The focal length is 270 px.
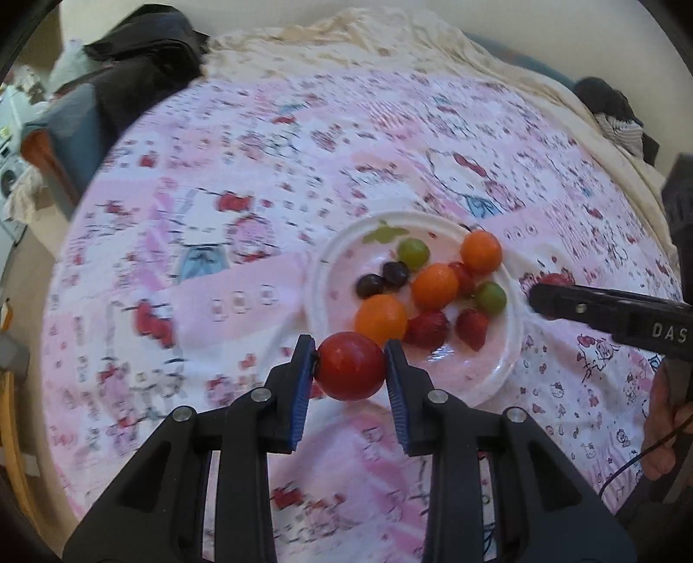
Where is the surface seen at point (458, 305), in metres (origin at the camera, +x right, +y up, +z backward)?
(0.104, -0.026, -0.235)

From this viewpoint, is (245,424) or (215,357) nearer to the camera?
(245,424)

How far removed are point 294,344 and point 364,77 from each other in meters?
0.697

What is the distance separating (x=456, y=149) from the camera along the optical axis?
0.357 meters

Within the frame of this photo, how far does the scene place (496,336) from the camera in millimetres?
214

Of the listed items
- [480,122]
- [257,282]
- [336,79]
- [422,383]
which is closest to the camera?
[422,383]

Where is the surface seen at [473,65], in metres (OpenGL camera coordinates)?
(0.522, 0.884, -0.752)

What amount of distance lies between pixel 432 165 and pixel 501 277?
0.612 feet

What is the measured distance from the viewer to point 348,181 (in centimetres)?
30.2

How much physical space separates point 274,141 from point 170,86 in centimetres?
69.8

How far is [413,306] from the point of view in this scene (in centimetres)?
22.8

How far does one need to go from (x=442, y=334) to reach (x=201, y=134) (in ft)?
1.388

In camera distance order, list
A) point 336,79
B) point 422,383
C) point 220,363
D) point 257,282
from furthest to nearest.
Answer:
point 336,79 → point 257,282 → point 220,363 → point 422,383

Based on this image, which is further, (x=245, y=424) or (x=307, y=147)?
(x=307, y=147)

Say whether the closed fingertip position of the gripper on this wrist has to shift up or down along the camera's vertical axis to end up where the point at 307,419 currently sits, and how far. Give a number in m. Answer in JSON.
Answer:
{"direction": "down", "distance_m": 0.062}

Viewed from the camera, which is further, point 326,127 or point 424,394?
point 326,127

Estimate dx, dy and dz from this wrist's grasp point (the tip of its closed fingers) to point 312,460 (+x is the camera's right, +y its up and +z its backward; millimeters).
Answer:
(-24, -90, -19)

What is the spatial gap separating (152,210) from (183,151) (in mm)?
121

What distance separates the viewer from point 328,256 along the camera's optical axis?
230 mm

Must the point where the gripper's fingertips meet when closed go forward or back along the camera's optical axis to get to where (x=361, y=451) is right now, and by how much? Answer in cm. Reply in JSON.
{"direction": "forward", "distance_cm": 3.0}

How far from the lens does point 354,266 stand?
24.3 centimetres

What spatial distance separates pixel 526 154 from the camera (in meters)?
0.388

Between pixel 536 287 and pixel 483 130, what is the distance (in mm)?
440

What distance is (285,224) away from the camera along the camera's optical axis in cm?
25.1

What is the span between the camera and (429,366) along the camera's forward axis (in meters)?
0.206

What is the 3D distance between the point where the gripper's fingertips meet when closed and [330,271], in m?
0.106

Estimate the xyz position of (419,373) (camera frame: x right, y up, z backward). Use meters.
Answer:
(0.026, -0.035, -0.091)
